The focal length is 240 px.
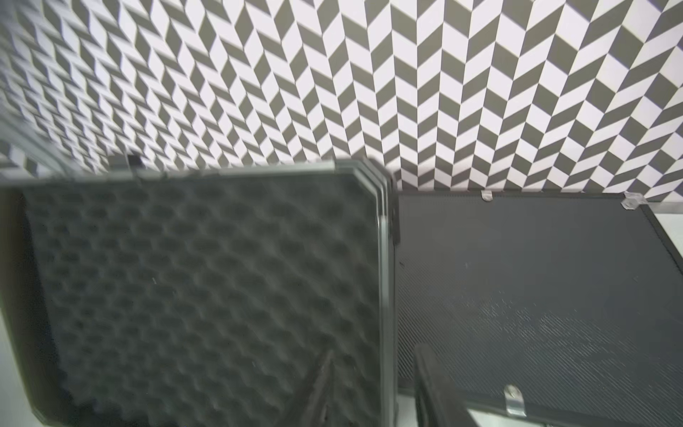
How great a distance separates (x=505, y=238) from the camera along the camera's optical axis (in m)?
0.281

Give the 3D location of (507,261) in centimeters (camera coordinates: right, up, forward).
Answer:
(17.8, -4.4, 26.3)

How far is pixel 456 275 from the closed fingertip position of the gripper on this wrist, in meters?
0.201

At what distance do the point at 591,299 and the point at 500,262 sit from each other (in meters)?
0.082

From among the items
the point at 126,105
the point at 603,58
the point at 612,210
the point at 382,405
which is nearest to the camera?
the point at 382,405

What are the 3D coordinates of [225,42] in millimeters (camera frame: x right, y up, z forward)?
(-147, 200, 292)

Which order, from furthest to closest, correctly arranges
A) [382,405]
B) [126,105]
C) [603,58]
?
[126,105]
[603,58]
[382,405]

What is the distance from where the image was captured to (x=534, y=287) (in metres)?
0.244

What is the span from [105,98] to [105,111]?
30 mm

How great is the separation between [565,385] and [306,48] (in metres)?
0.394

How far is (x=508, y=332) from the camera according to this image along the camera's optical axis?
0.220 metres

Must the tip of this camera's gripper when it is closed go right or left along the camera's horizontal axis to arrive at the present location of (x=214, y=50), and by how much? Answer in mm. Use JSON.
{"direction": "left", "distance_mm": 166}

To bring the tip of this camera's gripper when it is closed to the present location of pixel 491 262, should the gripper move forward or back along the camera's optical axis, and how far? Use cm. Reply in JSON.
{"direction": "forward", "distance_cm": 16.9}

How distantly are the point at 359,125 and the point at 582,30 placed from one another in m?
0.234

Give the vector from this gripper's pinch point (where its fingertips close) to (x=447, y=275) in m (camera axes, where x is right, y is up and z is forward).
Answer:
(0.108, -0.007, 0.163)

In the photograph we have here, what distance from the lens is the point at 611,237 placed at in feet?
0.884

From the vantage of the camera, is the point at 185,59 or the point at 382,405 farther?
the point at 185,59

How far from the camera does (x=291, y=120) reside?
0.346 m

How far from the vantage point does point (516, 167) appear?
32.9 cm

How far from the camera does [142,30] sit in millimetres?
300

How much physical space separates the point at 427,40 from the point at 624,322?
31.8 centimetres

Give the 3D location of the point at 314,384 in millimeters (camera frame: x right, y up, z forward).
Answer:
(-9, -44, 69)

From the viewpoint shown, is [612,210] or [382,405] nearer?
[382,405]

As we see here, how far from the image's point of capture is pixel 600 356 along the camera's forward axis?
20.4cm

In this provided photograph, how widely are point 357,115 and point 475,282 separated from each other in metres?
0.238

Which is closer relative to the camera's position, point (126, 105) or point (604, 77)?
point (604, 77)

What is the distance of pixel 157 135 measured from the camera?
403mm
